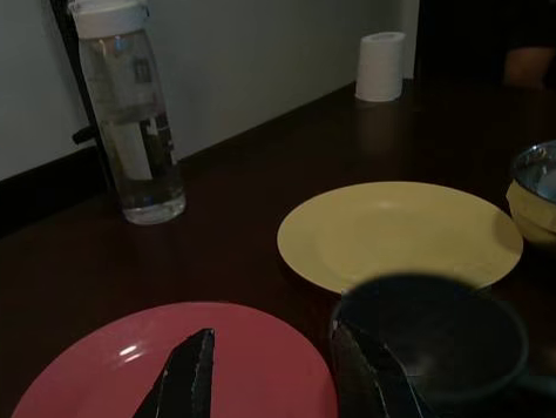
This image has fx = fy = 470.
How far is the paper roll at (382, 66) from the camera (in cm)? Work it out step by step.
True size ≈ 6.9 cm
Opposite edges: (357, 65), (401, 67)
Size in pixels = √((401 - 357)² + (67 - 65)²) = 44 px
Depth = focal length × true size / size in pixels = 470 × 6.9 / 44 = 73.7 cm
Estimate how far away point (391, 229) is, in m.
0.449
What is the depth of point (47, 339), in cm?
37.3
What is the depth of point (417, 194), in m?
0.478
